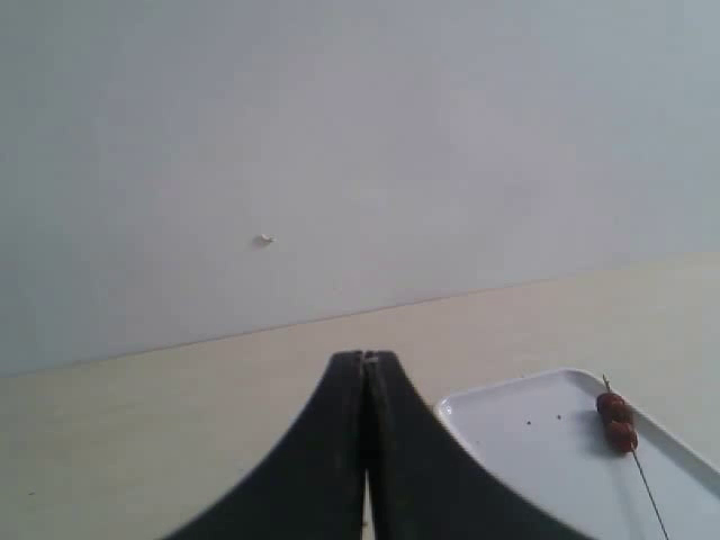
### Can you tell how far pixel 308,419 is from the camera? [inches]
Roughly 3.5 inches.

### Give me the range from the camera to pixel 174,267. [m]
Roughly 0.634 metres.

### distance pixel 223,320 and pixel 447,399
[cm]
Roughly 28.9 centimetres.

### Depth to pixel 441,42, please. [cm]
Roughly 64.3 centimetres.

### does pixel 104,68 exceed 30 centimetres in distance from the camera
Yes.

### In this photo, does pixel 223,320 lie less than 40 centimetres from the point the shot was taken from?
No.

